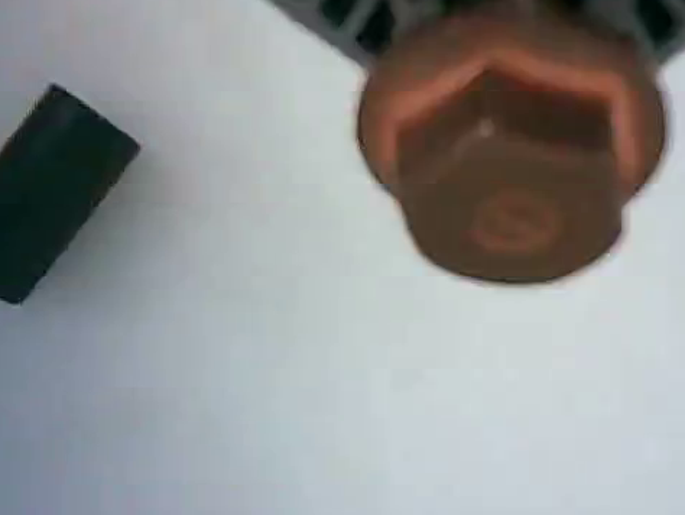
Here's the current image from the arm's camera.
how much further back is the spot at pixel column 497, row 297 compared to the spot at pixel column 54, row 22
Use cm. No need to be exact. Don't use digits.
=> three centimetres
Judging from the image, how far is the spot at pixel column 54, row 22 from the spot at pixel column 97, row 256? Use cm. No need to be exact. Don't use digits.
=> eight centimetres
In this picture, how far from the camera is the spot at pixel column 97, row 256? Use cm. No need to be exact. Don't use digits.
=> twenty-four centimetres
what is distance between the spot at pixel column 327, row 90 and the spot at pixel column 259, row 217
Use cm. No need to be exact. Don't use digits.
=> five centimetres
